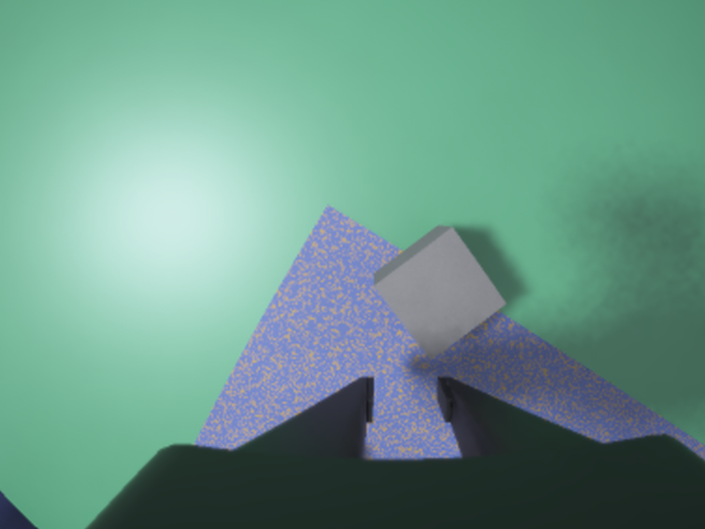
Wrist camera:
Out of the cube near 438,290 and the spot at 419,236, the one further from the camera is the spot at 419,236.
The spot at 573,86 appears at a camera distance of 15 cm.
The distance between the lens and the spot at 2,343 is 18 cm.
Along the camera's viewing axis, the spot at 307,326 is 16 cm out.
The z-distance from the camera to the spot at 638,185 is 15 cm.
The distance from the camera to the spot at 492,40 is 15 cm.
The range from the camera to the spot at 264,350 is 17 cm.
